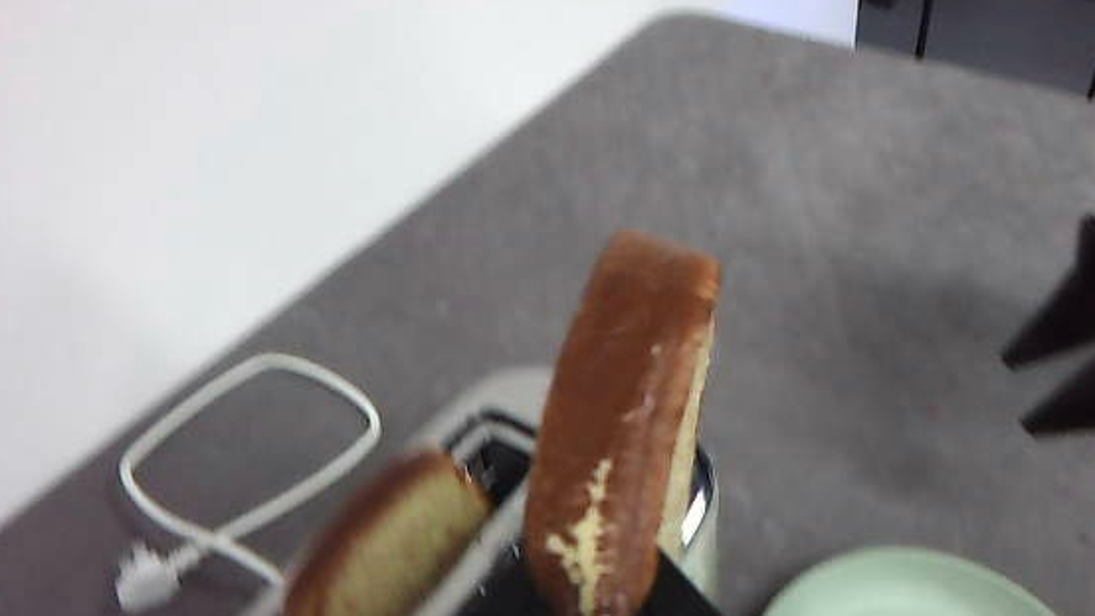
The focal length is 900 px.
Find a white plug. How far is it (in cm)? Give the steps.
Pixel: (149, 579)
Edge pixels: (121, 608), (163, 559)
Size in the image = √((163 - 121)² + (608 - 559)²) = 65 px
Real size ≈ 4.3 cm
Distance from the camera = focal length · real size / size in the image = 900 · 4.3 / 65 = 59.5 cm
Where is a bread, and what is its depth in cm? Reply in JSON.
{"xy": [408, 525], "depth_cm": 40.2}
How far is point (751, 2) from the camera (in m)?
1.39
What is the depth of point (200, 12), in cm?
67.2
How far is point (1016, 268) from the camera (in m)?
0.78
